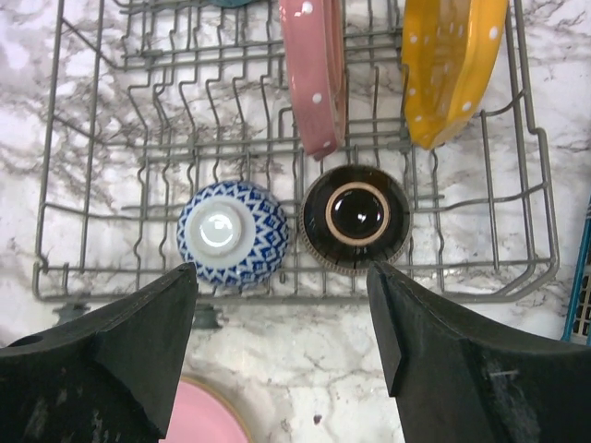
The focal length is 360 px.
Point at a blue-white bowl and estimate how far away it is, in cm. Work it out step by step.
Pixel: (233, 233)
Opposite edges: (177, 228), (288, 239)
Size in pixels = √((288 − 177)² + (239 − 228)²) = 112 px
Actual size ≈ 10.8 cm
Distance = focal length × actual size / size in pixels = 360 × 10.8 / 112 = 34.7 cm
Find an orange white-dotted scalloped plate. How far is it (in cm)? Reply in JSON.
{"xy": [450, 36], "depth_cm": 28.1}
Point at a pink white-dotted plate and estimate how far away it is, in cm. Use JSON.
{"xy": [204, 417], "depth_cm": 35.9}
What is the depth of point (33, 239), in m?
0.428
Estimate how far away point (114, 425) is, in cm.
8.4
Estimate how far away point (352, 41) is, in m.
0.406
